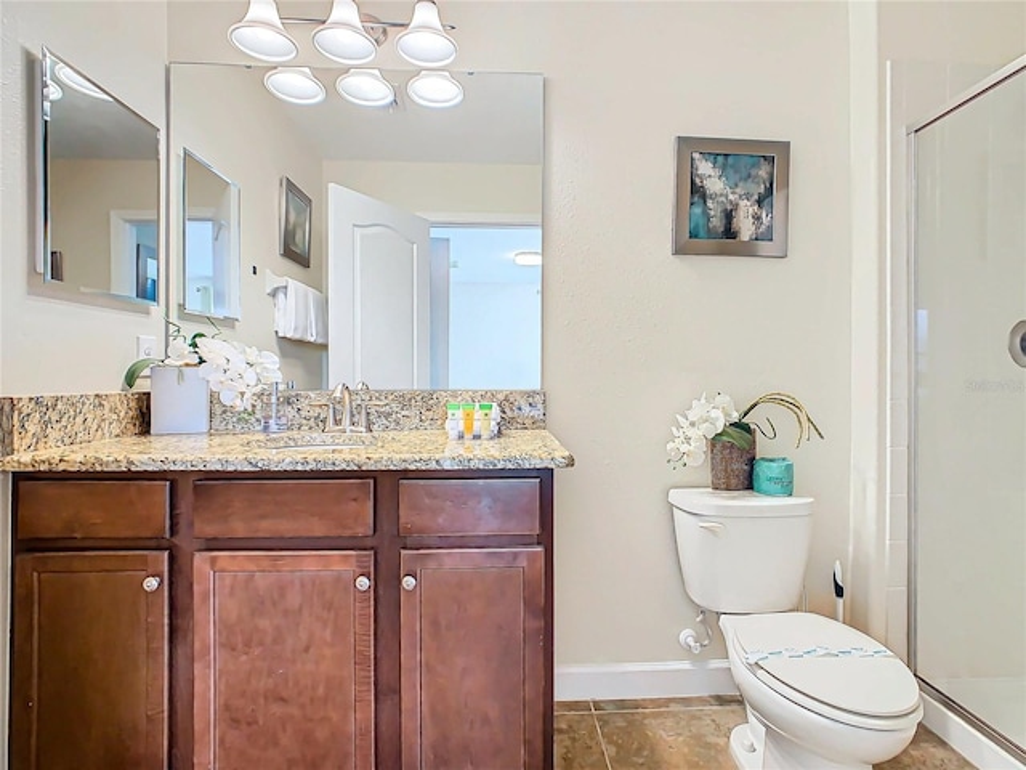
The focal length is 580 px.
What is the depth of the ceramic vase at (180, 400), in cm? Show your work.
Edges: (180, 366), (180, 434)
Real span: about 19.9 cm
Span in pixels = 434 - 366 = 68 px
Depth = focal length * real span / span in pixels = 580 * 19.9 / 68 = 169.7 cm
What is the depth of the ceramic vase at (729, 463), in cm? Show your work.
Edges: (724, 440), (724, 491)
Real span: about 15.8 cm
Span in pixels = 491 - 440 = 51 px
Depth = focal length * real span / span in pixels = 580 * 15.8 / 51 = 179.7 cm
